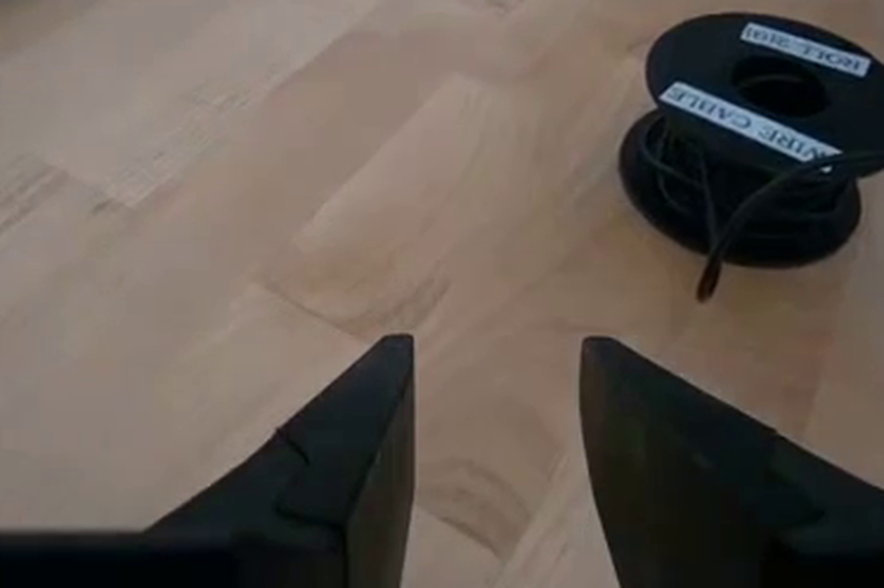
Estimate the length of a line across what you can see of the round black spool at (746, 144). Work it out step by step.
True size: about 7.2 cm
Edges: (646, 216), (871, 55)
Apparent size = sqrt((871 - 646)^2 + (216 - 55)^2) = 277 px
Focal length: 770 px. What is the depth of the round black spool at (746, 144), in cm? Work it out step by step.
Distance = focal length * true size / apparent size = 770 * 7.2 / 277 = 20.0 cm
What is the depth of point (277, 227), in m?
0.204
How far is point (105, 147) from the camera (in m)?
0.223
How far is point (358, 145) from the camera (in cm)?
22.7
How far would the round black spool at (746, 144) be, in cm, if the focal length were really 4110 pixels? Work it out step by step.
Distance = focal length * true size / apparent size = 4110 * 7.2 / 277 = 106.8 cm
